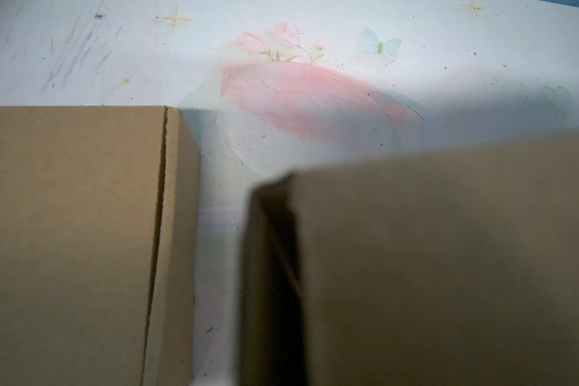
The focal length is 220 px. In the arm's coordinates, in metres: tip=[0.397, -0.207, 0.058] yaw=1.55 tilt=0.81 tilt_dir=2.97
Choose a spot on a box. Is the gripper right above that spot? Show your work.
Box: pixel (100, 168)
Going straight down, the gripper lands at: (294, 331)
Offset right in the picture ≈ -0.104 m
Offset up in the picture ≈ 0.077 m
Picture right, in the arm's axes = (cos(yaw), sin(yaw)) = (cos(1.55), sin(1.55)) = (0.021, 1.000)
Picture up, in the arm's axes = (-sin(yaw), cos(yaw)) = (-1.000, 0.021)
Move = offset right × picture right + offset up × picture up = -0.104 × (0.021, 1.000) + 0.077 × (-1.000, 0.021) = (-0.079, -0.102) m
Target = tip + move = (0.397, -0.207) + (-0.079, -0.102) = (0.318, -0.309) m
Length of the move = √((-0.079)² + (-0.102)²) = 0.129 m
Lined up (within 0.02 m)? 0.129 ≥ 0.02, so no
